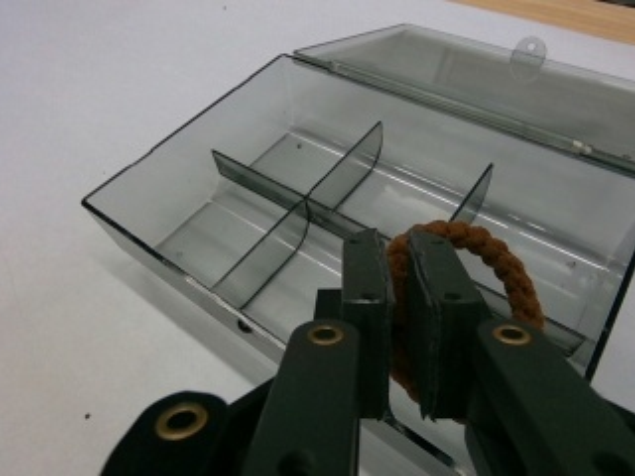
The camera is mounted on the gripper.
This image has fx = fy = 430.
The extra depth of the spot at pixel column 98, row 272 over the spot at pixel column 431, row 288 is 13.4 cm.
The extra depth of the spot at pixel column 592, row 266 over the spot at pixel column 415, row 361 is 8.9 cm.
The spot at pixel column 598, row 110 sits 22.6 cm from the camera.
The depth at the spot at pixel column 2, row 284 is 21.5 cm.
The distance between the camera and the spot at pixel column 403, row 207 comes out to 20.6 cm.
Going straight from the spot at pixel column 598, row 110 to the spot at pixel column 98, row 272 covers 27.4 cm.
